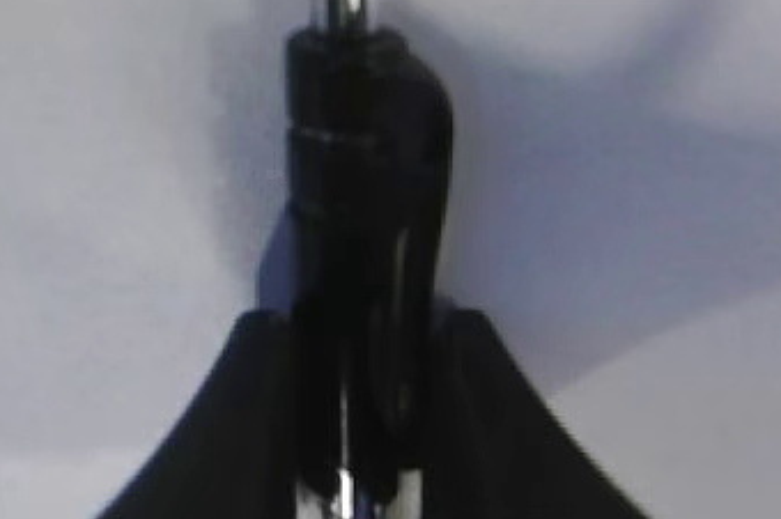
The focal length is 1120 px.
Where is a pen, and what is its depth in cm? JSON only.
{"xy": [368, 106], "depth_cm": 10.5}
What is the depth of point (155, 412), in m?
0.132
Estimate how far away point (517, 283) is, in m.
0.121
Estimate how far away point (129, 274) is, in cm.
12.5
